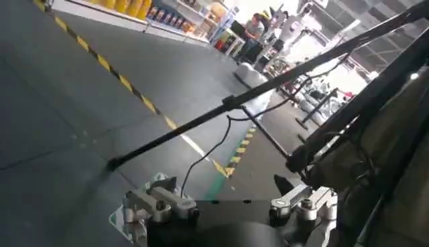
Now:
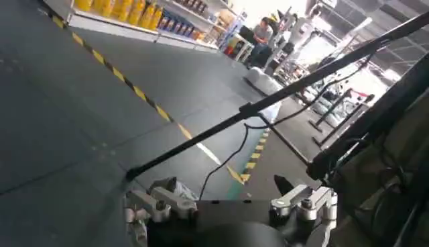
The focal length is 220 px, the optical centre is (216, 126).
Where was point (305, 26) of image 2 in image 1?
[295, 24]
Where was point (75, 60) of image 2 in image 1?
[57, 45]
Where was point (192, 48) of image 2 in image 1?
[181, 40]
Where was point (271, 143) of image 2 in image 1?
[257, 138]
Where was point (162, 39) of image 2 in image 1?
[151, 29]
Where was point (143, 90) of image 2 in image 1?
[130, 80]
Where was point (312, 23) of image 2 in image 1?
[302, 21]
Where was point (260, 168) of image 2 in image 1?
[245, 163]
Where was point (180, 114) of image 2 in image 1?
[167, 106]
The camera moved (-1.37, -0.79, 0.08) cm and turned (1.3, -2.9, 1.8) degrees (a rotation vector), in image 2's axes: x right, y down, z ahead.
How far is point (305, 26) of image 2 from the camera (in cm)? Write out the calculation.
Match in image 1: (295, 24)
Lens distortion: small
With the camera's turn undone = (295, 24) rotated by (-1.3, 2.9, -1.8) degrees = (304, 25)
Shift in x = 304 - 305 = -1 px, too small to triangulate
Depth ~ 277.1 cm
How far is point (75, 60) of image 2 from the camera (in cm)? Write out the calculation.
Match in image 1: (57, 45)
Lens distortion: small
With the camera's turn undone = (57, 45) rotated by (-1.3, 2.9, -1.8) degrees = (72, 58)
Shift in x = 72 - 75 = -3 px, too small to triangulate
Depth ~ 107.0 cm
